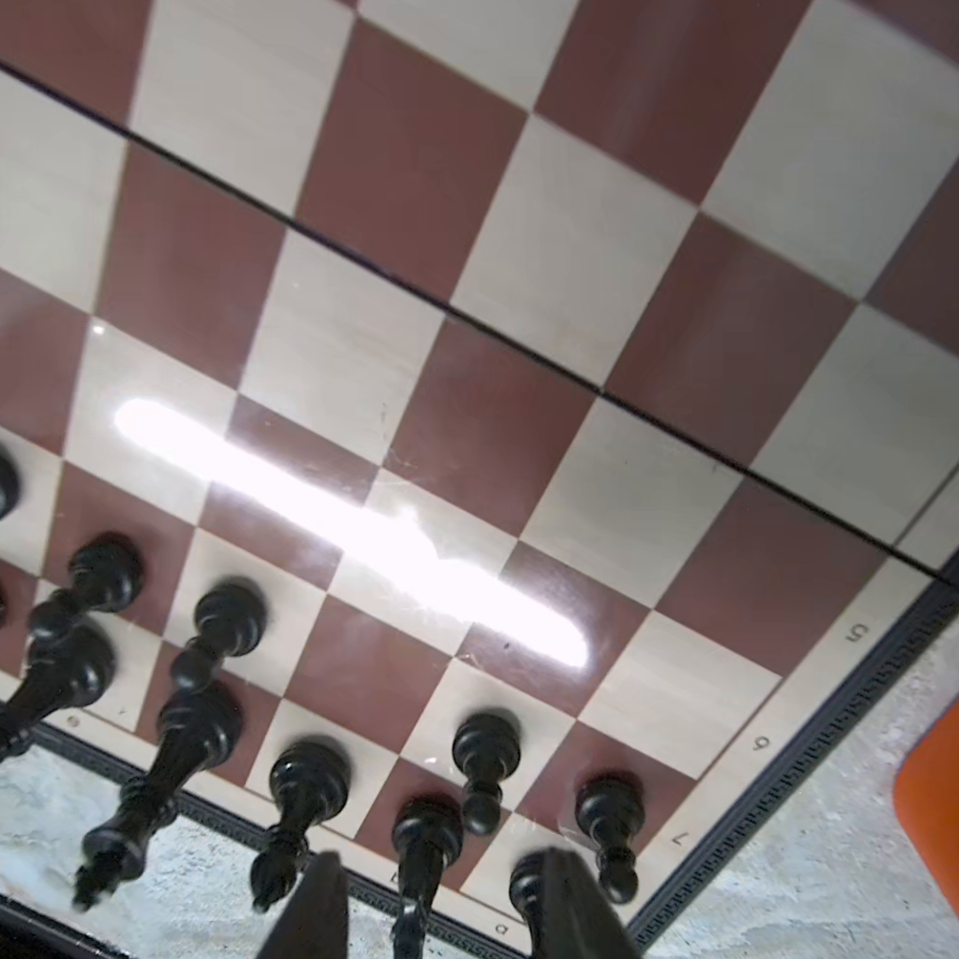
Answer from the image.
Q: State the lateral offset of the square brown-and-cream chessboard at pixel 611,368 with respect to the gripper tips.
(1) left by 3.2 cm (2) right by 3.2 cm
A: (2)
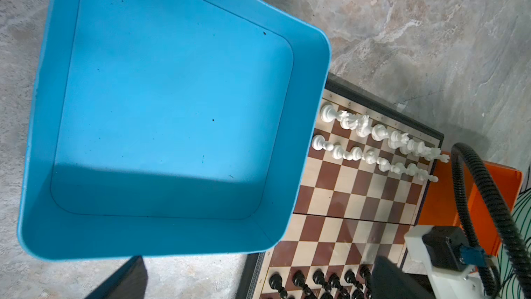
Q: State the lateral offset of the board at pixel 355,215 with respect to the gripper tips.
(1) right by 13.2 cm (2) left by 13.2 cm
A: (1)
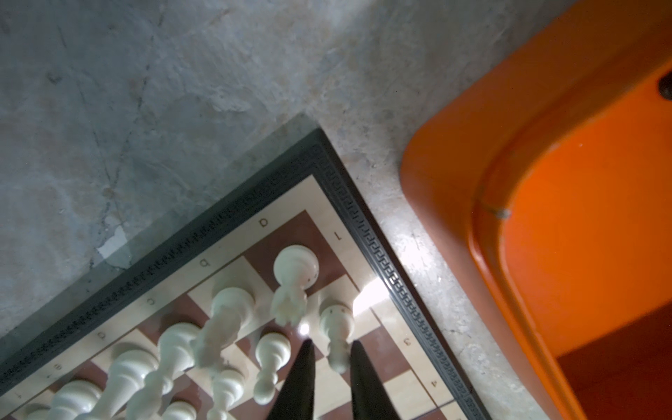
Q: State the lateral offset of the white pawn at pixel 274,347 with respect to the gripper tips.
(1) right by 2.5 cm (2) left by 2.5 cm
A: (2)
